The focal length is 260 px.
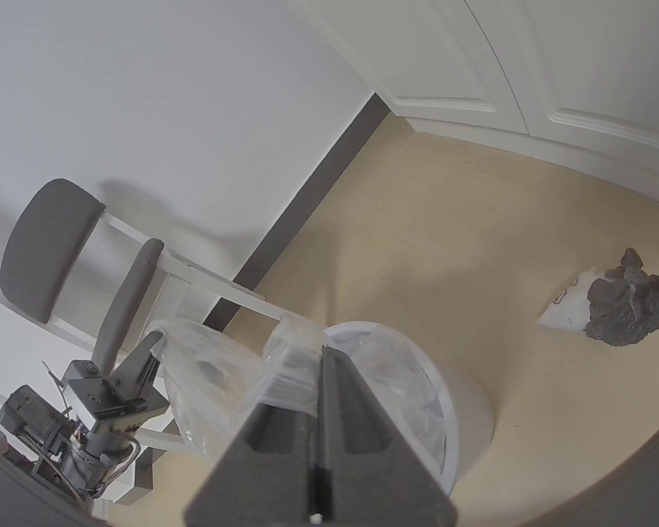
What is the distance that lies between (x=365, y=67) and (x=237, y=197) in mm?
551

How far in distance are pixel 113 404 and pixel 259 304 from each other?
0.344 meters

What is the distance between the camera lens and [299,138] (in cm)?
77.7

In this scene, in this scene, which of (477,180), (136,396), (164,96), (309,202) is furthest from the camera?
(309,202)

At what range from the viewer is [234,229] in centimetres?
86.1

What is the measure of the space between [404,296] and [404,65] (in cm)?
46.2

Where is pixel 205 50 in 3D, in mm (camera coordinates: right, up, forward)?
(-347, 581, 529)

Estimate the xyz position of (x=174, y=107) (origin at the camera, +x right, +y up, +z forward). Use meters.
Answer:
(-0.444, 0.430, 0.584)

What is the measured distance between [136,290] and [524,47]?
636 millimetres

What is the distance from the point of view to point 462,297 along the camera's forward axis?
0.445m

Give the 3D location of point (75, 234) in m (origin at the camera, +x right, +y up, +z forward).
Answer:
(-0.679, 0.046, 0.518)

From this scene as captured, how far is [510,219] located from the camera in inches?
16.57

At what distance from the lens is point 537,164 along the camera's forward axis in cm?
40.4

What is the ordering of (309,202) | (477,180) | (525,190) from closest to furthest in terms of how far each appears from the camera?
1. (525,190)
2. (477,180)
3. (309,202)

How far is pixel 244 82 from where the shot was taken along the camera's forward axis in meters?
0.620

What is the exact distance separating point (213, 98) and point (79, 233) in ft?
1.772

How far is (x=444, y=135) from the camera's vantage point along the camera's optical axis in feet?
1.967

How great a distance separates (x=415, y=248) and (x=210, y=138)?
2.125 feet

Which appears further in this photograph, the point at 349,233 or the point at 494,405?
the point at 349,233

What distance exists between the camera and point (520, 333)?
35.2 centimetres

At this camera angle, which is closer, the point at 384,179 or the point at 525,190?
the point at 525,190

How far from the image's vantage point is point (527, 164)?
419 millimetres
